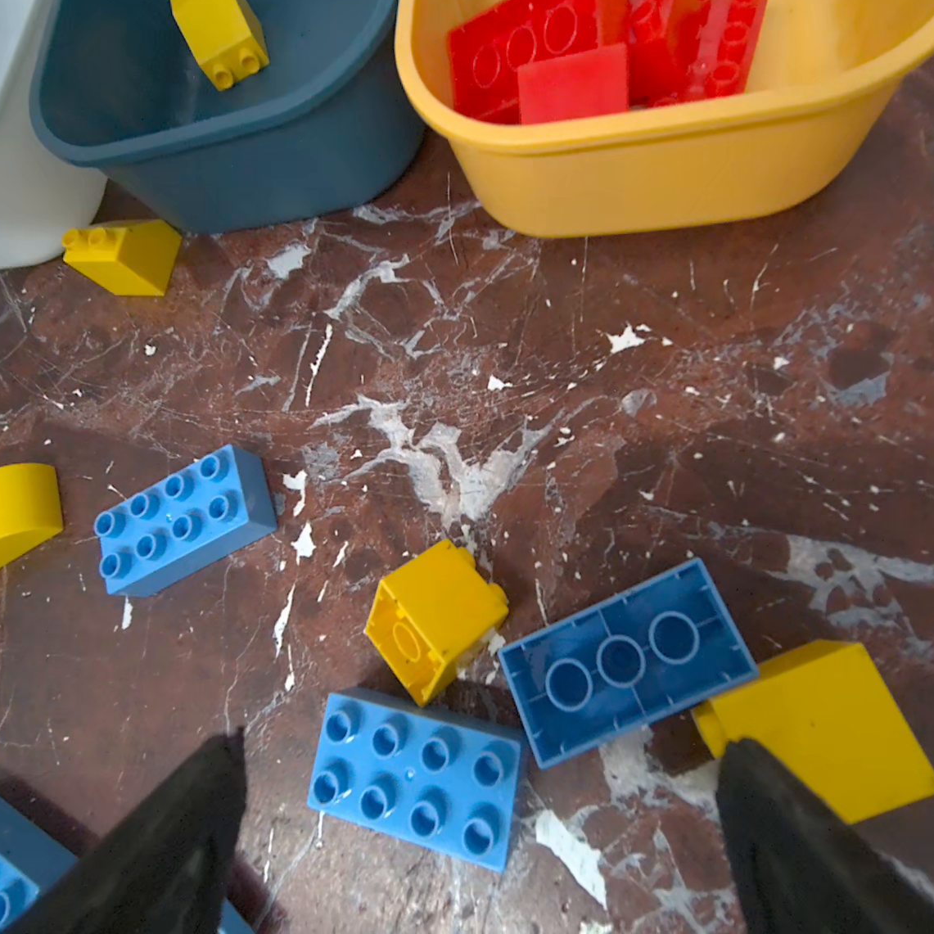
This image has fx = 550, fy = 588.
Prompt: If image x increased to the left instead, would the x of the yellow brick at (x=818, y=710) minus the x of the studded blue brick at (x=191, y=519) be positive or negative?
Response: negative

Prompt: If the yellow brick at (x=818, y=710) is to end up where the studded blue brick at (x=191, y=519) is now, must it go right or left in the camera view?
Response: left

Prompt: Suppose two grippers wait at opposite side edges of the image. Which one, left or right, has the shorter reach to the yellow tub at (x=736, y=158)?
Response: right

